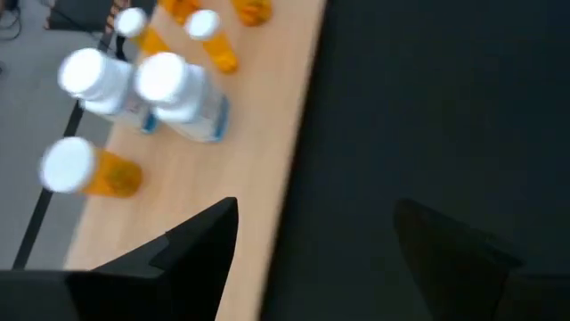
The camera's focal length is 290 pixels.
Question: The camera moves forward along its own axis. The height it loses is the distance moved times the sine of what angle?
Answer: 72°

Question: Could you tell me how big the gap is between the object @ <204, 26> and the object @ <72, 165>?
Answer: 4.6 in

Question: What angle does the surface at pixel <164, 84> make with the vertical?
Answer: 83°

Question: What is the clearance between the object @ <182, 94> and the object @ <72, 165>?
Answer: 2.2 in

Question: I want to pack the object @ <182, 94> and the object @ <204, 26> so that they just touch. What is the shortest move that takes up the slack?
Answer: 1.1 in

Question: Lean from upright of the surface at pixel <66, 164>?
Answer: 86°

